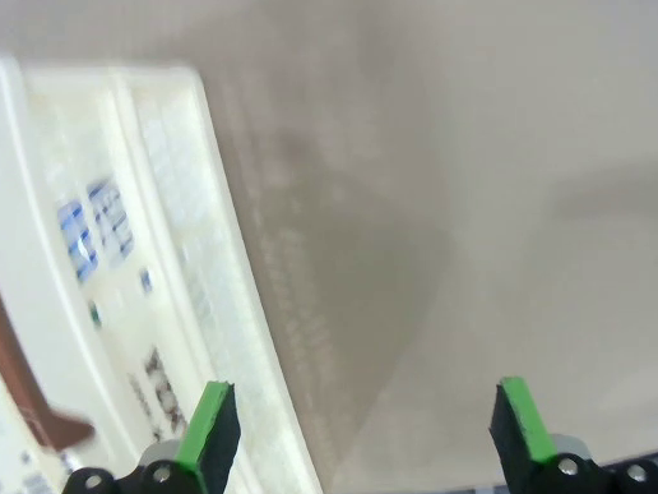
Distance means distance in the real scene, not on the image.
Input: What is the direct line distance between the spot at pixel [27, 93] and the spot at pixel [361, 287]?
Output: 234 millimeters.
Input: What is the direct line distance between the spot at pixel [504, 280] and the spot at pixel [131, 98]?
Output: 249 millimeters.
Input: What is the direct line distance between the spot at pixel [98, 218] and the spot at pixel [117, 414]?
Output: 89 millimeters.
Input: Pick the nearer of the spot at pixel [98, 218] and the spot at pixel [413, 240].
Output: The spot at pixel [98, 218].
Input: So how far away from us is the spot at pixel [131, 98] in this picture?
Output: 223 millimeters.
